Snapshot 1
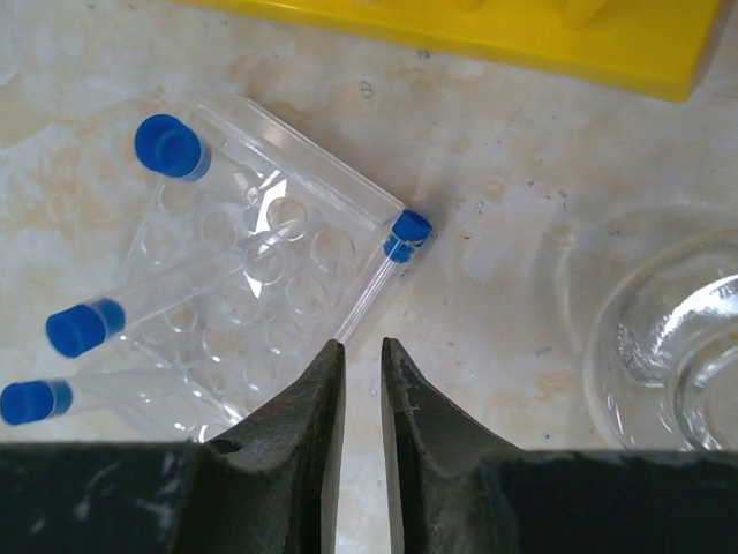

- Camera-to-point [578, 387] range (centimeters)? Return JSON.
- {"estimate_cm": 19}
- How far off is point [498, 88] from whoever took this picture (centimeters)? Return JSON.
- {"estimate_cm": 17}
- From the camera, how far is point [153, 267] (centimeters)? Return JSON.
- {"estimate_cm": 22}
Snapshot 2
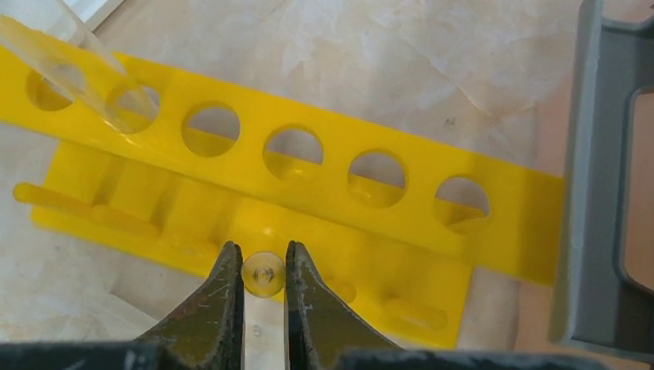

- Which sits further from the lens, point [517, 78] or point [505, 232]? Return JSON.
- {"estimate": "point [517, 78]"}
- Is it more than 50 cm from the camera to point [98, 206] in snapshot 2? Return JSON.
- {"estimate": false}
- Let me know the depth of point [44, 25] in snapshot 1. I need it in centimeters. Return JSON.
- {"estimate_cm": 21}
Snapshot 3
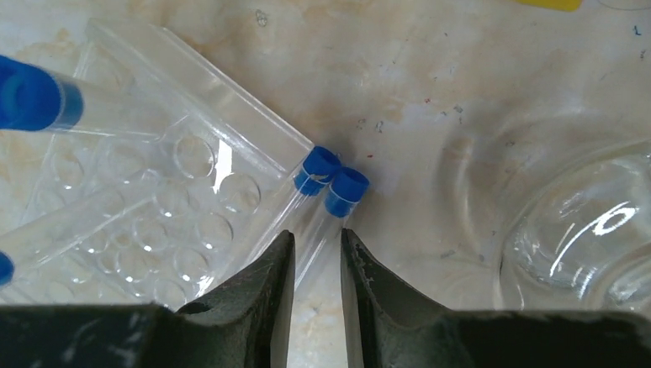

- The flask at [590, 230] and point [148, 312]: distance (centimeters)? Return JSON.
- {"estimate_cm": 15}
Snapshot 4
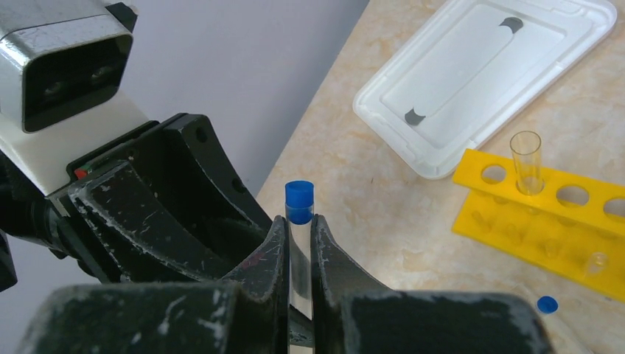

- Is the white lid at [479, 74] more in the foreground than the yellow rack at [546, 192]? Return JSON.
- {"estimate": false}
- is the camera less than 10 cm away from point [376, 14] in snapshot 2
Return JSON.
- {"estimate": false}
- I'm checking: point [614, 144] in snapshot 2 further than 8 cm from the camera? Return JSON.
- {"estimate": true}
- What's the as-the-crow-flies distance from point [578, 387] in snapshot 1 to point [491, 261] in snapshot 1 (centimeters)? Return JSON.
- {"estimate_cm": 6}
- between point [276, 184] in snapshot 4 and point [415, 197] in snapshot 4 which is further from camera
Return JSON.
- {"estimate": "point [276, 184] in snapshot 4"}
